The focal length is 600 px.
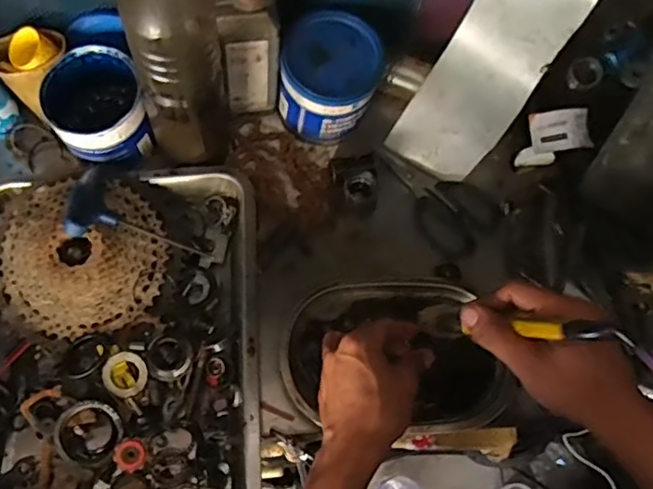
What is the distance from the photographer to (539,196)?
26.87 inches

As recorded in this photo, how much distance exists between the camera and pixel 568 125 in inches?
26.31

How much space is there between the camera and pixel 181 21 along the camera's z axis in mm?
474

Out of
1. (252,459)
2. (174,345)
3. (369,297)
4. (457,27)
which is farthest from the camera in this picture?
(457,27)

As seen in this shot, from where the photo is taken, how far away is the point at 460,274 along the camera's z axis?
0.632 m

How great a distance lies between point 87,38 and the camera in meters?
0.635

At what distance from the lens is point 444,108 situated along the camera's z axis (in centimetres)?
68.8

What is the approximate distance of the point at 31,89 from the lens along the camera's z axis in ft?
2.038

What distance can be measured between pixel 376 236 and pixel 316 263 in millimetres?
70

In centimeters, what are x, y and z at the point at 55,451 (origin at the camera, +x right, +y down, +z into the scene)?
(-24.4, 18.6, 50.0)

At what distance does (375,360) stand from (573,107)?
1.307ft

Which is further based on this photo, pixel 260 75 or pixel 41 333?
pixel 260 75

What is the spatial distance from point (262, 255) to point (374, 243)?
0.121 meters

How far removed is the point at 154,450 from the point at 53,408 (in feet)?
0.341

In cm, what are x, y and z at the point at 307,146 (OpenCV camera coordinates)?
(-2.4, -10.7, 69.6)

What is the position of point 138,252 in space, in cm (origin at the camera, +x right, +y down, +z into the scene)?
(-18.7, 1.0, 58.4)

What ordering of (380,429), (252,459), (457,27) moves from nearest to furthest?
(380,429) → (252,459) → (457,27)

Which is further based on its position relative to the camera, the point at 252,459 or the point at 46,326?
the point at 46,326

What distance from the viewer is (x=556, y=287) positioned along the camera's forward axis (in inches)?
25.27

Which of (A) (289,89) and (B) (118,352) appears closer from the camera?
(B) (118,352)

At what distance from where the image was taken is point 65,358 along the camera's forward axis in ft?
1.799

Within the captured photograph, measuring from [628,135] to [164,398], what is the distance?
46.8 centimetres

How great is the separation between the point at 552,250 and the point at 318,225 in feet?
0.801
